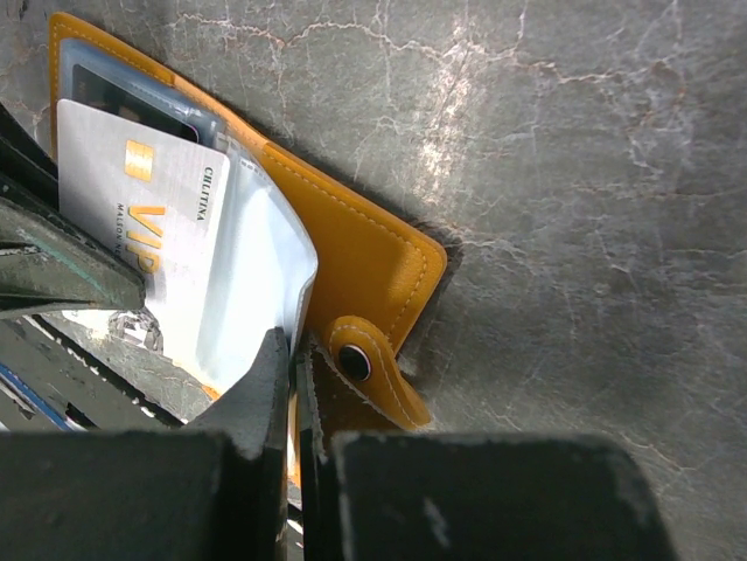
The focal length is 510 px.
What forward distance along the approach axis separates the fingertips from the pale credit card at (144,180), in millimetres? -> ~38 mm
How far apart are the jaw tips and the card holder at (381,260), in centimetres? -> ~3.8 cm
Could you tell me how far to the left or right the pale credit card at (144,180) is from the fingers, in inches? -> left by 1.8 in
